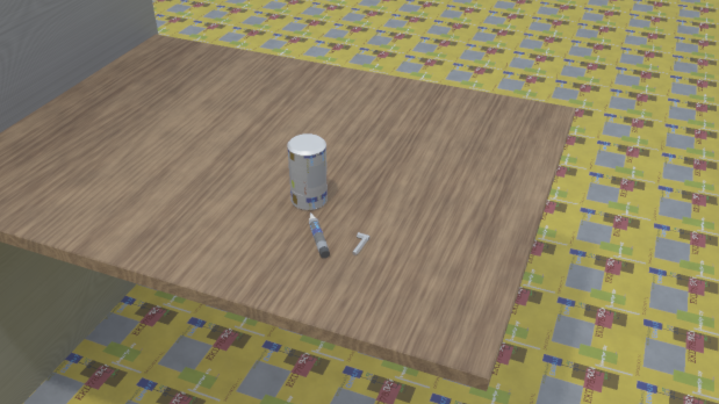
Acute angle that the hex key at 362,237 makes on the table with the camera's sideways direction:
65°
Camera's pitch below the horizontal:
36°
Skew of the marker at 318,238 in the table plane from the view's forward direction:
15°
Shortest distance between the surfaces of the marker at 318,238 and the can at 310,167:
0.016 m
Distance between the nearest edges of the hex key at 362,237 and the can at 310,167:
0.101 m
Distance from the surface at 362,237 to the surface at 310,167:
0.147 m
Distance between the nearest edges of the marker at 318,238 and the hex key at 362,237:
0.037 m
